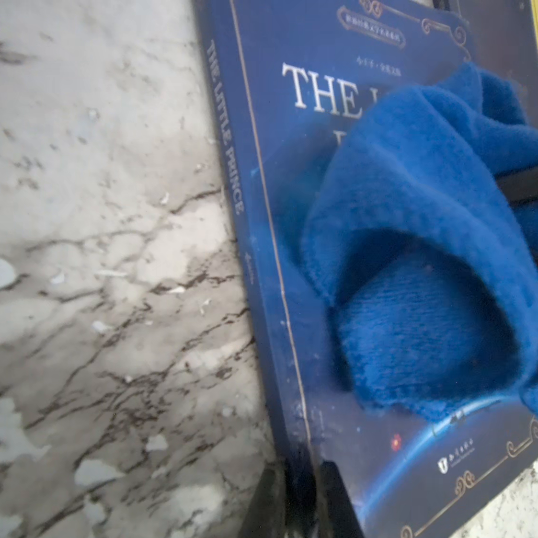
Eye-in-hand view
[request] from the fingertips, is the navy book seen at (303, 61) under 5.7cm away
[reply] no
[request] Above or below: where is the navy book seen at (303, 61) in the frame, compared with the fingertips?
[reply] above
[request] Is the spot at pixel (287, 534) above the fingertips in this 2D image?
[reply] no
